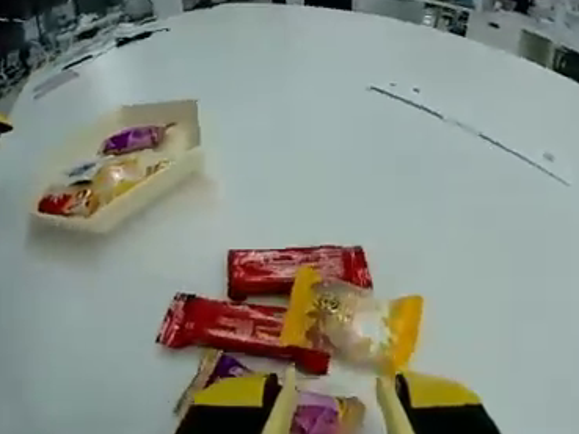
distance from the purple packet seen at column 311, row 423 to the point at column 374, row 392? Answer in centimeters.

3.8

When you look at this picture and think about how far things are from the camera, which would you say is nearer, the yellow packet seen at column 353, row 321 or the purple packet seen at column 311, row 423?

purple packet

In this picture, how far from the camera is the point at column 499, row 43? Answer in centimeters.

162.3

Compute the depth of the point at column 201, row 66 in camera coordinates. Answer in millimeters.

567

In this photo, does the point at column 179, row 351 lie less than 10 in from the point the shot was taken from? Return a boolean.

True

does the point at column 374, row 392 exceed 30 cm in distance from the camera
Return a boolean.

False

